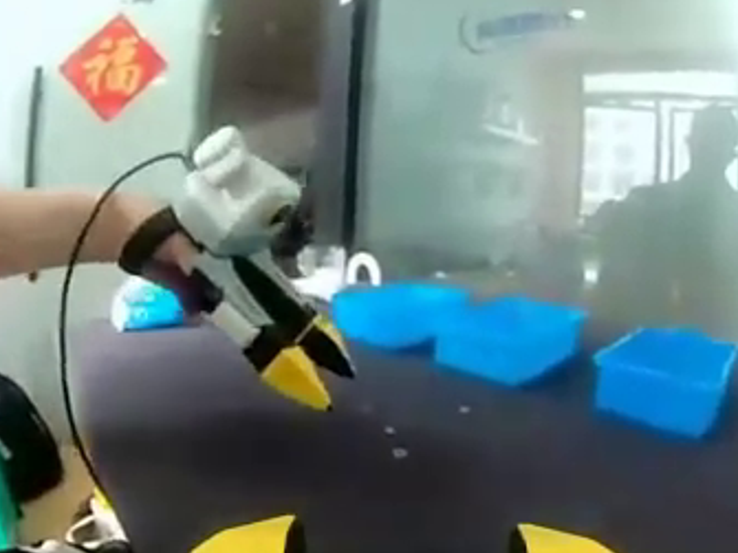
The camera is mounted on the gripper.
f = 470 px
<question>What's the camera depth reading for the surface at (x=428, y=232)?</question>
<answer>0.962 metres from the camera.</answer>
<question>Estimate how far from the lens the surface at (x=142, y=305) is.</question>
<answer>It's about 0.624 metres away.</answer>
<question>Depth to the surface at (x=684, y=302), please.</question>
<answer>Roughly 0.594 metres from the viewpoint.</answer>
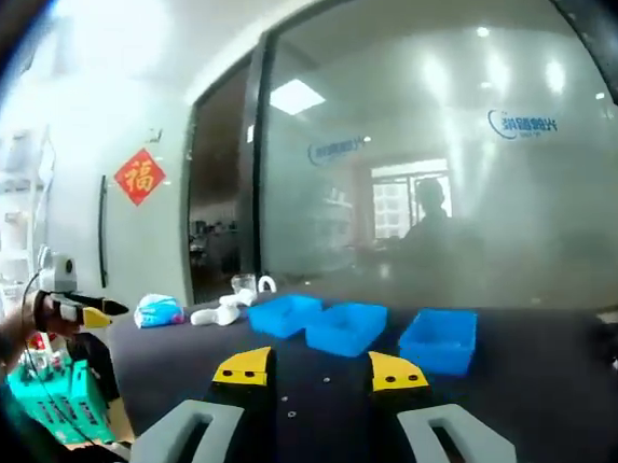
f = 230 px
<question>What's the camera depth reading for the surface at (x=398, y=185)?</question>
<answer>0.635 metres from the camera.</answer>
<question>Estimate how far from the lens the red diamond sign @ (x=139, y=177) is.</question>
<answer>It's about 1.350 metres away.</answer>
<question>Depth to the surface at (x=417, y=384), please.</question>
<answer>Roughly 0.063 metres from the viewpoint.</answer>
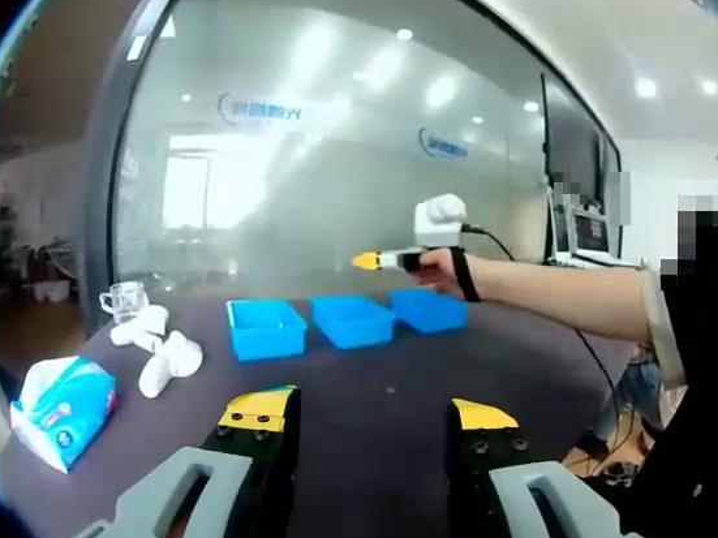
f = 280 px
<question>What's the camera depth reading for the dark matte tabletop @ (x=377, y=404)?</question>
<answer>0.299 metres from the camera.</answer>
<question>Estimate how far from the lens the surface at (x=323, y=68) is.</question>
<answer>It's about 0.679 metres away.</answer>
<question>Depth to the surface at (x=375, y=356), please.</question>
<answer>Roughly 0.431 metres from the viewpoint.</answer>
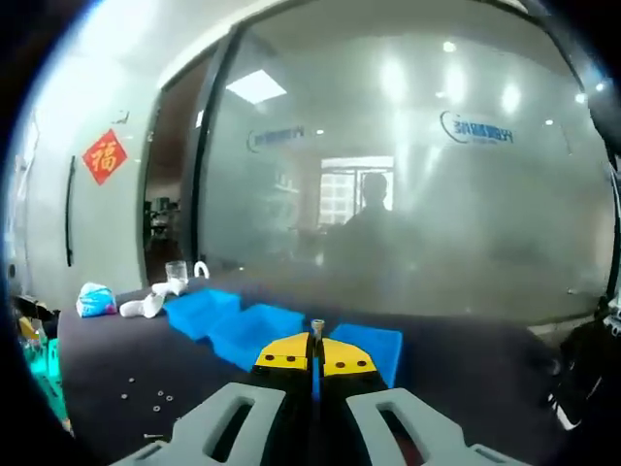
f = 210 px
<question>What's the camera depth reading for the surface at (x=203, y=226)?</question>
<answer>0.806 metres from the camera.</answer>
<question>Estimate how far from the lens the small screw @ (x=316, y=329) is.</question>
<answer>It's about 0.113 metres away.</answer>
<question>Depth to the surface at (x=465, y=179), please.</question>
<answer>Roughly 0.415 metres from the viewpoint.</answer>
